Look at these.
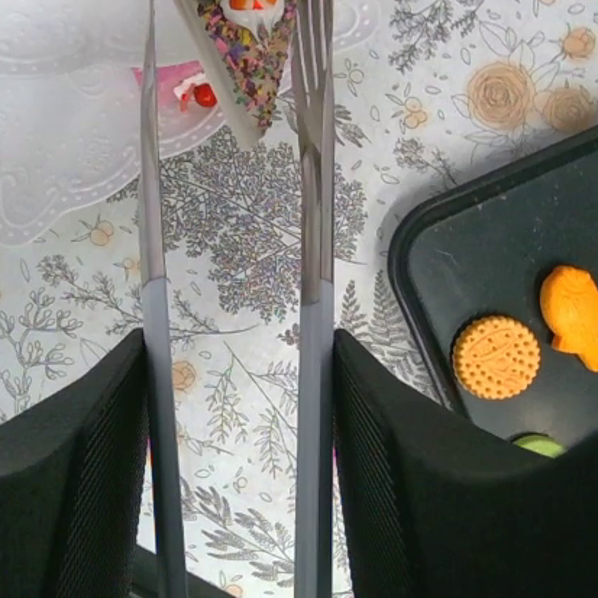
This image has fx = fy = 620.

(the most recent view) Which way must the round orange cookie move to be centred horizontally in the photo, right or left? Left
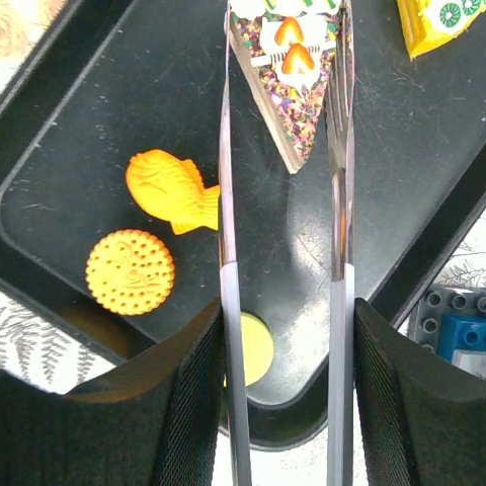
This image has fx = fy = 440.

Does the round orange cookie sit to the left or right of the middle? Left
